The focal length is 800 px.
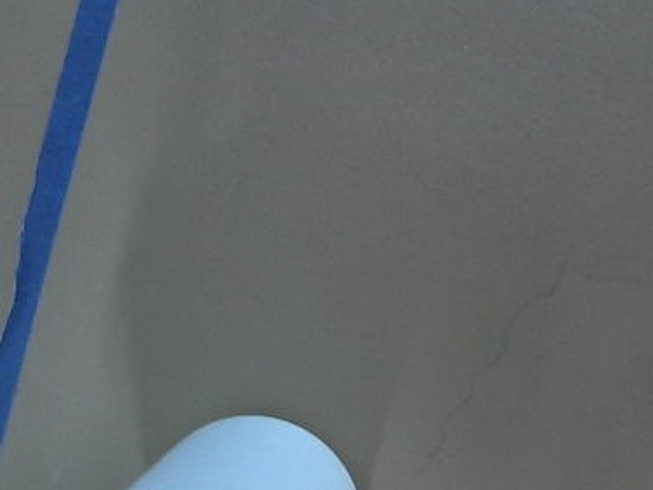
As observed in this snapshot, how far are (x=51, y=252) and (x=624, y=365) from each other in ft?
0.510

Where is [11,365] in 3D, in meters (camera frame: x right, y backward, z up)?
(-0.087, -0.223, -0.033)

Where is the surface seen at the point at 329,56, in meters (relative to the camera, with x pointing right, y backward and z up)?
(0.001, -0.206, 0.049)

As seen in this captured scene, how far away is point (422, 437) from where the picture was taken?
22.0 cm

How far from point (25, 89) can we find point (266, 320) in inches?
3.53

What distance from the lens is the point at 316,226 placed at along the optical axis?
0.213 meters

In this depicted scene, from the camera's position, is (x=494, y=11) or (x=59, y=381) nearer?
(x=494, y=11)

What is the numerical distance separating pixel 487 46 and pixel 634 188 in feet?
0.173

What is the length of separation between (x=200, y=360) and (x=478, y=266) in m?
0.079

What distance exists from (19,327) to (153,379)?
0.040m

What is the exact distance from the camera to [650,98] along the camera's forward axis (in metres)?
0.204

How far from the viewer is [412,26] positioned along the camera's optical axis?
20.4 cm

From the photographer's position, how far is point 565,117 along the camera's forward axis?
0.205 meters

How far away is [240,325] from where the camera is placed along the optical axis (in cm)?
21.8

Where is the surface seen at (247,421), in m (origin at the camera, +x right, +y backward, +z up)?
(-0.021, -0.213, -0.046)

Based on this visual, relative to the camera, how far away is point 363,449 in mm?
221

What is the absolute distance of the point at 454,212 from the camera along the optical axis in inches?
8.28

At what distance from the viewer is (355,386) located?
21.9 centimetres

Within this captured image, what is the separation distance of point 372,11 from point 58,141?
9.1 cm
